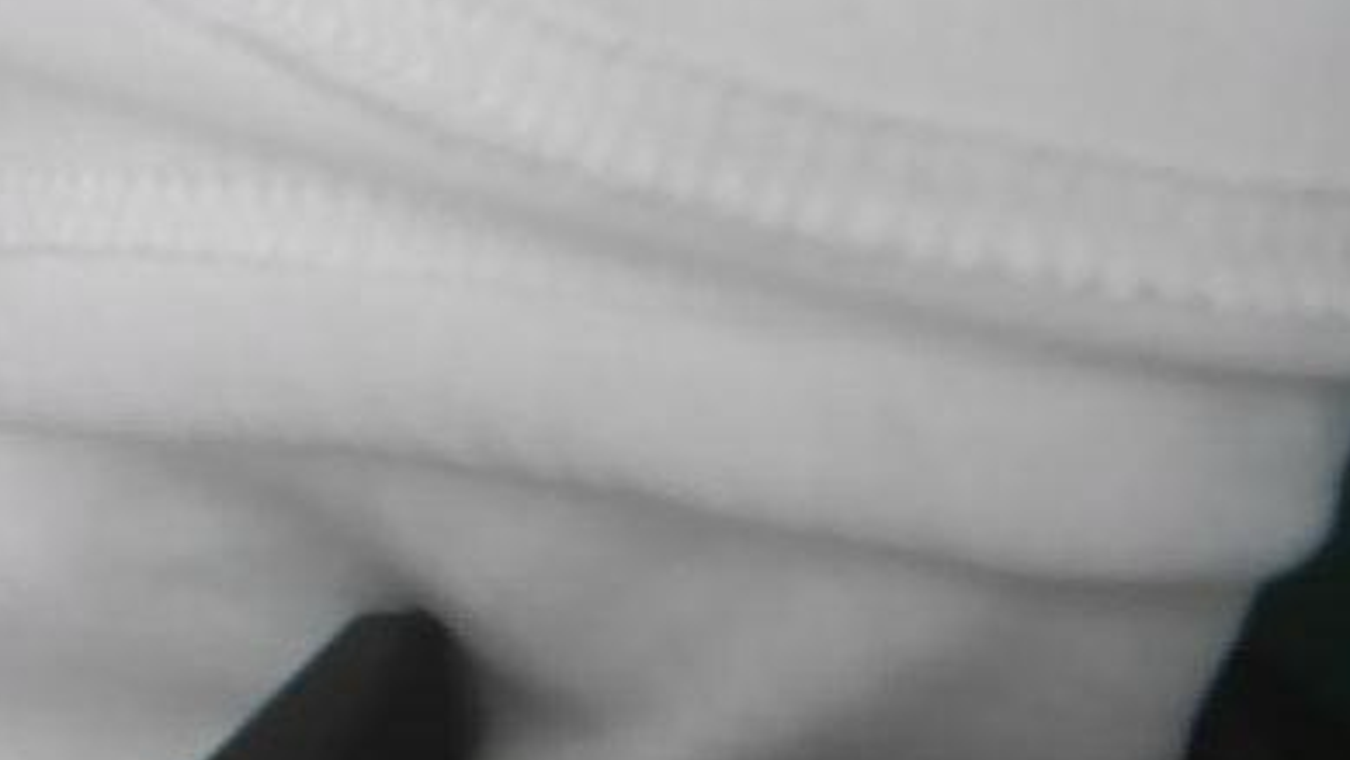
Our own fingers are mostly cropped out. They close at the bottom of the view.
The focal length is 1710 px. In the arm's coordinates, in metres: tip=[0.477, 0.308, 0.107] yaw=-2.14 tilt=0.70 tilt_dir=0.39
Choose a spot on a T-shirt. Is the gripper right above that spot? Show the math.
T-shirt: pixel (678, 50)
Spot straight below the gripper: (764, 731)
Error right in the picture ≈ 0.015 m (measured parallel to the ground, though from here the point appears left of the landing spot)
Error up in the picture ≈ 0.043 m
Picture right, in the arm's axes = (cos(yaw), sin(yaw)) = (cos(-2.14), sin(-2.14)) = (-0.539, -0.842)
Picture up, in the arm's axes = (-sin(yaw), cos(yaw)) = (0.842, -0.539)
Move = error right × picture right + error up × picture up = 0.015 × (-0.539, -0.842) + 0.043 × (0.842, -0.539) = (0.028, -0.036) m
Goal = tip + move = (0.477, 0.308) + (0.028, -0.036) = (0.505, 0.272) m
Length of the move = √(0.028² + (-0.036)²) = 0.046 m
Lined up (within 0.02 m)? 0.046 ≥ 0.02, so no
